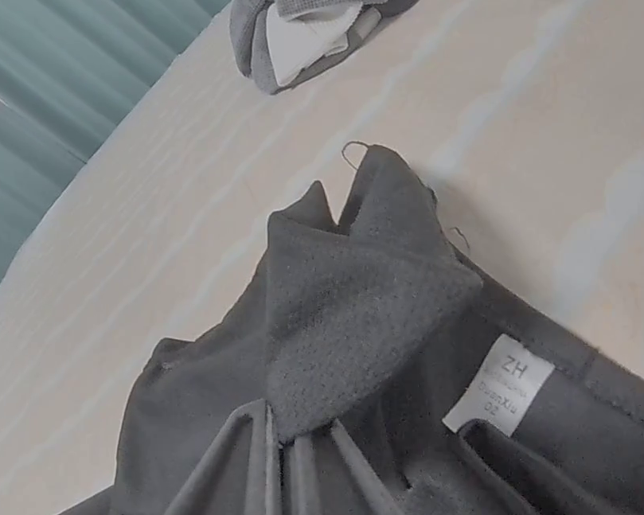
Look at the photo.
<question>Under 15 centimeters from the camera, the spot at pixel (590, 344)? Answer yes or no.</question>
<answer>yes</answer>
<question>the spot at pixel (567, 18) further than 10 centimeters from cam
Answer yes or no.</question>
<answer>yes</answer>
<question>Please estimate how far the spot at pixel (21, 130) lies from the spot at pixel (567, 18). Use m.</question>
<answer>1.788 meters</answer>
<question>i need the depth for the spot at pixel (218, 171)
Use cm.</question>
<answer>33.4 centimeters</answer>
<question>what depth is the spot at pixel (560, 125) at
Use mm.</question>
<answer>140 millimeters</answer>
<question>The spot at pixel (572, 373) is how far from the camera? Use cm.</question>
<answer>10.2 centimeters</answer>
